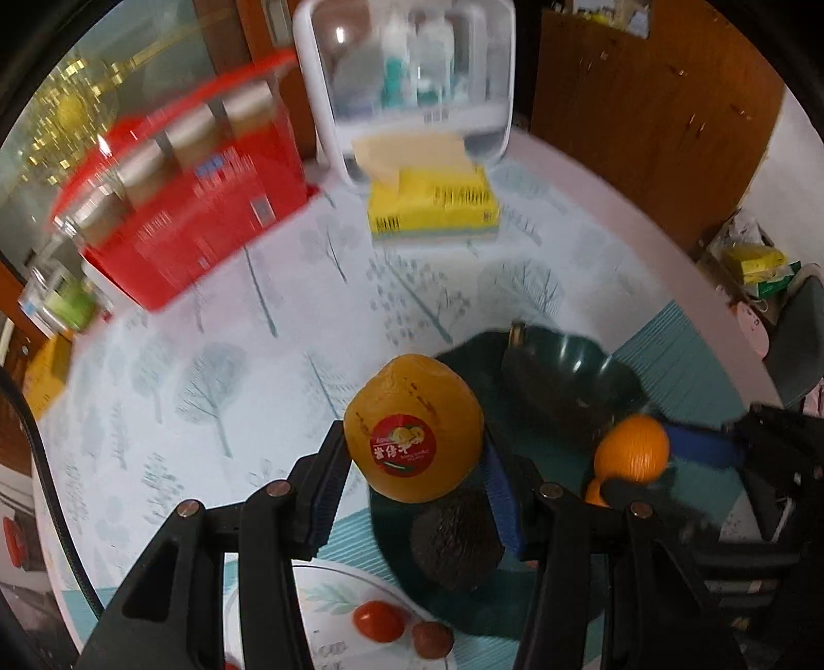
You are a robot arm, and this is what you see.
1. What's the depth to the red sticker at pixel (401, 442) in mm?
86 mm.
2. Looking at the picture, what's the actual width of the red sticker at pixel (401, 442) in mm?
19 mm.
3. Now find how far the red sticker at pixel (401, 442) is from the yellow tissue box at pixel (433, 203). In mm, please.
266 mm.
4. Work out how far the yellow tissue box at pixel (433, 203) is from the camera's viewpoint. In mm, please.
289 mm.
